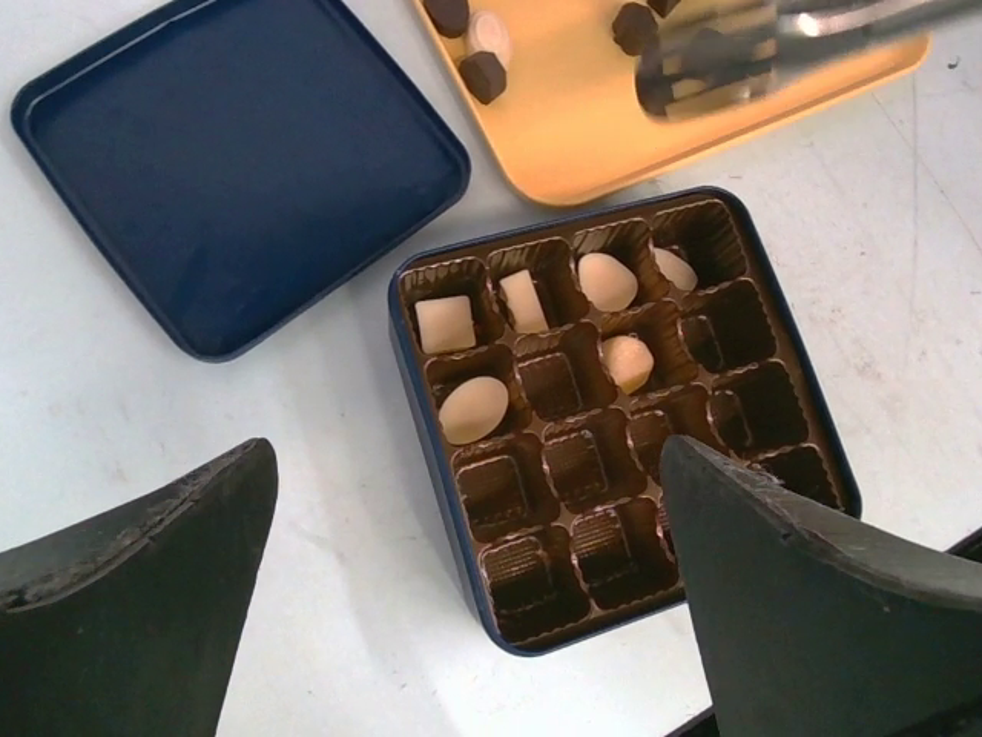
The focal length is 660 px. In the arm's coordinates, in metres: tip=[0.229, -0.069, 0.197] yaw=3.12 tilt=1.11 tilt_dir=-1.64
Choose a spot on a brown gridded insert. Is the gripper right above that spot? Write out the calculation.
Brown gridded insert: pixel (583, 452)
Going straight down, the gripper lands at: (437, 482)
Error right in the image ≈ 0.078 m
Error up in the image ≈ 0.019 m
Image right, in the arm's axes = (cos(yaw), sin(yaw)) = (cos(3.12), sin(3.12)) = (-1.000, 0.022)
Image up, in the arm's axes = (-sin(yaw), cos(yaw)) = (-0.022, -1.000)
Move = error right × image right + error up × image up = 0.078 × (-1.000, 0.022) + 0.019 × (-0.022, -1.000) = (-0.078, -0.017) m
Target = tip + move = (0.229, -0.069) + (-0.078, -0.017) = (0.151, -0.086) m
Distance to move = √((-0.078)² + (-0.017)²) = 0.080 m
Lined up (within 0.02 m)? 0.080 ≥ 0.02, so no
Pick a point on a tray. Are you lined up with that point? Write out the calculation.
Tray: pixel (194, 129)
Going straight down, the gripper lands at: (437, 482)
Error right in the image ≈ -0.134 m
Error up in the image ≈ 0.192 m
Image right, in the arm's axes = (cos(yaw), sin(yaw)) = (cos(3.12), sin(3.12)) = (-1.000, 0.022)
Image up, in the arm's axes = (-sin(yaw), cos(yaw)) = (-0.022, -1.000)
Move = error right × image right + error up × image up = -0.134 × (-1.000, 0.022) + 0.192 × (-0.022, -1.000) = (0.130, -0.195) m
Target = tip + move = (0.229, -0.069) + (0.130, -0.195) = (0.359, -0.264) m
Distance to move = √(0.130² + (-0.195)²) = 0.234 m
Lined up (within 0.02 m)? 0.234 ≥ 0.02, so no
